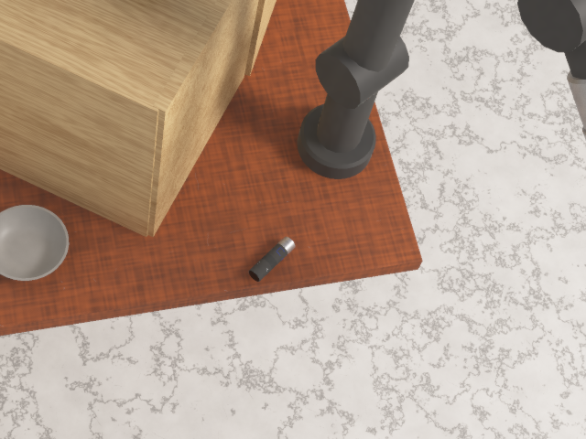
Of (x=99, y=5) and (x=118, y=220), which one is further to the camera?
(x=118, y=220)

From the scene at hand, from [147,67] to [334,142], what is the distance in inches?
13.20

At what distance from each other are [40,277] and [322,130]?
38.5 centimetres

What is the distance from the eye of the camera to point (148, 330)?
2375mm

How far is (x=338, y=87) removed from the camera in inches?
57.79

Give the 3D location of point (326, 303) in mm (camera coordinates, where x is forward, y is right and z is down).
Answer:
(2450, 64, 160)

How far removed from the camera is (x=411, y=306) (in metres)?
2.472

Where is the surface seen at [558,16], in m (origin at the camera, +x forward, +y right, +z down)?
(1.135, 0.235, -0.179)

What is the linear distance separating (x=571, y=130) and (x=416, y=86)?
34.1cm

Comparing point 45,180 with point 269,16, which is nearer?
point 45,180

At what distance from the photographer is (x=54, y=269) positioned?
149.1 centimetres

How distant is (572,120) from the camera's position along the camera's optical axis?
107.25 inches

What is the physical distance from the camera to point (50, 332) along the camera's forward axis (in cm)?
234.7

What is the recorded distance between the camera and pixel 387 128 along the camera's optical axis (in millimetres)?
2650

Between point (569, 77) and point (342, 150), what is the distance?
455mm

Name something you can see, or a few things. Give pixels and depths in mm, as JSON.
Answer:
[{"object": "battery", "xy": [271, 259], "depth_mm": 1542}]

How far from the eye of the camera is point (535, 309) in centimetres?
250.6

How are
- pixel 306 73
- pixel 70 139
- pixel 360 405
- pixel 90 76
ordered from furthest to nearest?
pixel 360 405 → pixel 306 73 → pixel 70 139 → pixel 90 76
